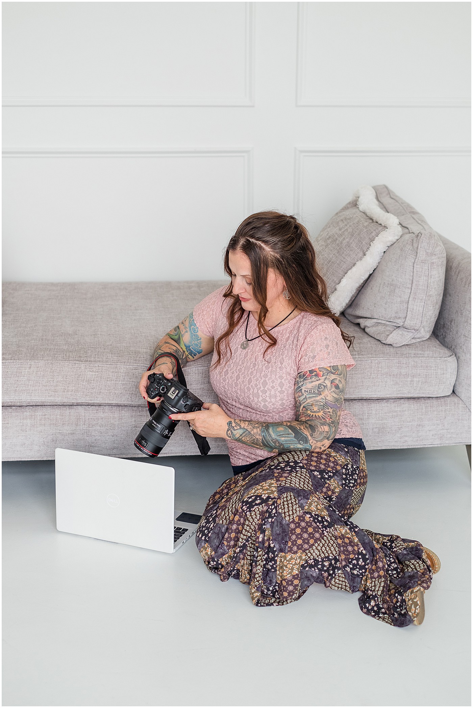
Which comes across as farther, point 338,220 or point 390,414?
point 338,220

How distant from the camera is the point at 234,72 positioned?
9.52 feet

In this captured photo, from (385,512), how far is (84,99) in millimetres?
2142

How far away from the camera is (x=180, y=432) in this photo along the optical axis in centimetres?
205

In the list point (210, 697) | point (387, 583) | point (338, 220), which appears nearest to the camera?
point (210, 697)

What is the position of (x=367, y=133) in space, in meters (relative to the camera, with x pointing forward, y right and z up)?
(3.03, 0.61, 1.02)

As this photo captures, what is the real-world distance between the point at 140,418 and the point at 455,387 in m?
1.02

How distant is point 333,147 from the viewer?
119 inches

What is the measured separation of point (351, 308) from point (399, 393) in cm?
39

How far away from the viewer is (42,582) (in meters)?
1.61

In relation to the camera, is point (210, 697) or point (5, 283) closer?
point (210, 697)

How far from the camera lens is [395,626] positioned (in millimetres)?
1466

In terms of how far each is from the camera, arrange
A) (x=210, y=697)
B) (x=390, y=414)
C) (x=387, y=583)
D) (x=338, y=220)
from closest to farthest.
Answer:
1. (x=210, y=697)
2. (x=387, y=583)
3. (x=390, y=414)
4. (x=338, y=220)

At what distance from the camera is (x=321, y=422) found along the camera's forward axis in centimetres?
161

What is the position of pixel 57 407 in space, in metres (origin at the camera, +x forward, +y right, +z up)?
(1.98, -0.54, -0.16)

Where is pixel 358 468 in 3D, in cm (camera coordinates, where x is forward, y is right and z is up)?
(174, 33, -31)

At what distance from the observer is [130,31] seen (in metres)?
2.82

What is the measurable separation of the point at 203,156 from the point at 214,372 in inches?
59.1

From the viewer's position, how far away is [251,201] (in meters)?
3.08

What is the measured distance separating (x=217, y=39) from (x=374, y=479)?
6.54 feet

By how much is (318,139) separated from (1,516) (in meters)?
2.13

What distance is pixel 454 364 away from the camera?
208cm

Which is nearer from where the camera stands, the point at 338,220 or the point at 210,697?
the point at 210,697
